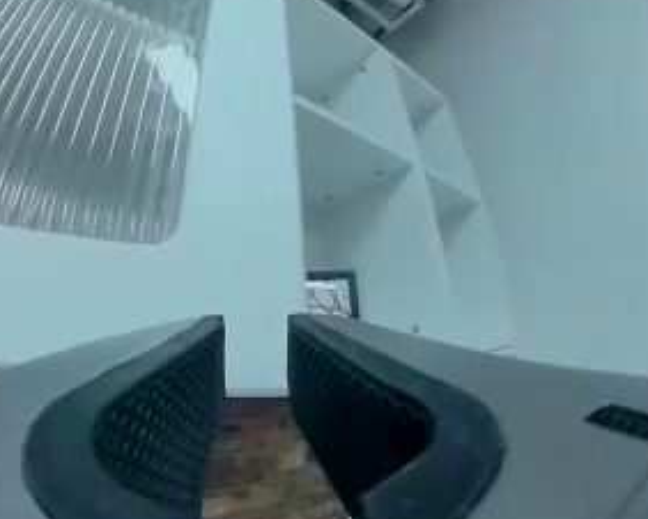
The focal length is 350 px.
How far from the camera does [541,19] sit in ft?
3.363

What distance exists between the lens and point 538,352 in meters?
1.058

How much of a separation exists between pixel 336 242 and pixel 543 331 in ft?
2.560

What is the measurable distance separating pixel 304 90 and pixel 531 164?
0.816 meters

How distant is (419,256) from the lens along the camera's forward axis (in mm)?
591

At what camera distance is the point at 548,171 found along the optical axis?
106.0cm

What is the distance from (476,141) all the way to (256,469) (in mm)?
1210

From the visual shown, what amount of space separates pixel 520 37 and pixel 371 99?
892mm

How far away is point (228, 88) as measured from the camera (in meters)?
0.158

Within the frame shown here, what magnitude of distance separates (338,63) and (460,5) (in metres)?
1.013

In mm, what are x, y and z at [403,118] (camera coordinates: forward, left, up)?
(648, -164, 267)

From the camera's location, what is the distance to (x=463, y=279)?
0.812 m

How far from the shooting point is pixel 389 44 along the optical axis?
59.12 inches

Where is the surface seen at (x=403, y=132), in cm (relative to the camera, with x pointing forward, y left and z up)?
(63.9, -15.9, 23.5)

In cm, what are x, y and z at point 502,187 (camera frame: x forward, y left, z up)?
(116.2, -61.8, 21.7)

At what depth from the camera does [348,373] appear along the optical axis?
0.308ft

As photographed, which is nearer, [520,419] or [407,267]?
[520,419]

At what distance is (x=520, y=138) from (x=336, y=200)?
826 millimetres

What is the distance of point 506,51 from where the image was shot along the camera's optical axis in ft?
3.705
